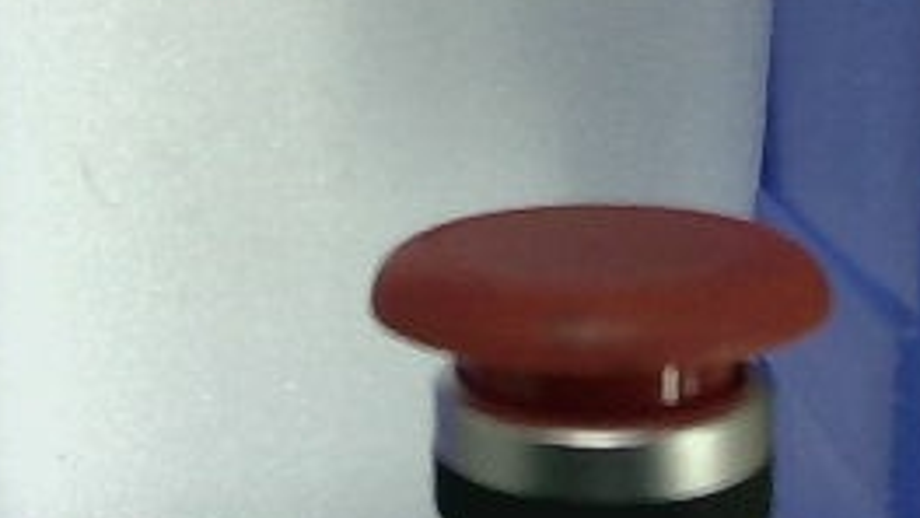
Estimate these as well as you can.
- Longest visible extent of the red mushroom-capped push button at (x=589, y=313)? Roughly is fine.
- 41 mm.
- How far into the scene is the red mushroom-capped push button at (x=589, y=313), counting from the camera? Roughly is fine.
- 138 mm.
